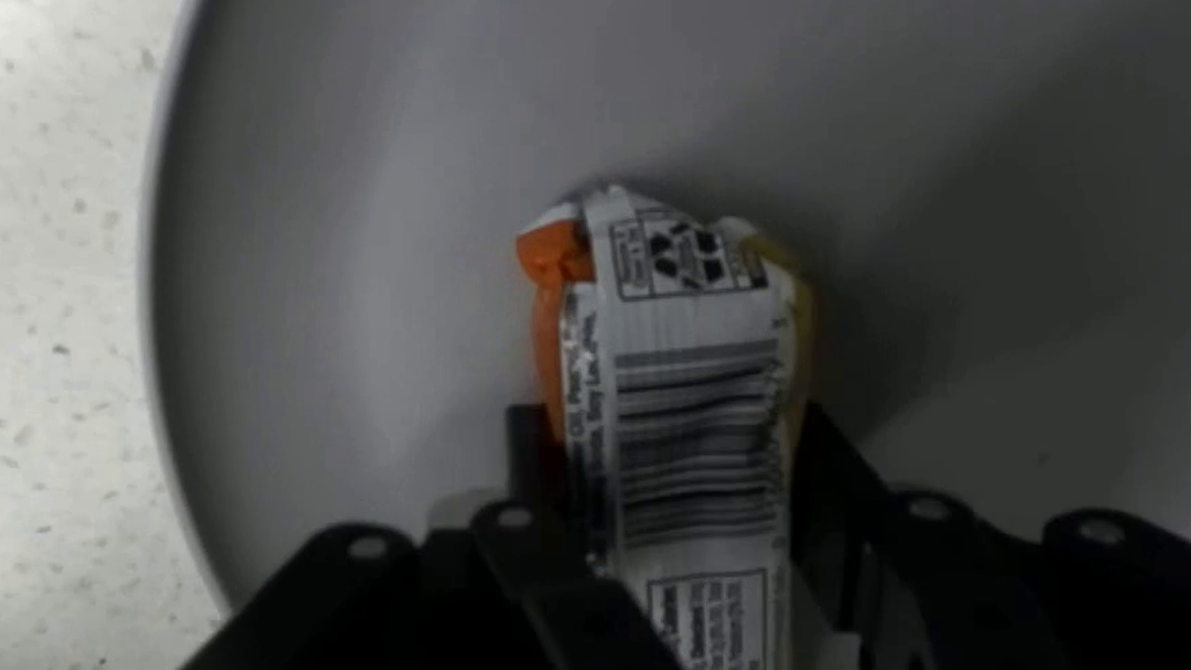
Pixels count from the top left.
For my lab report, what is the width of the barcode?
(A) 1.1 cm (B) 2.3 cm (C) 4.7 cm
B

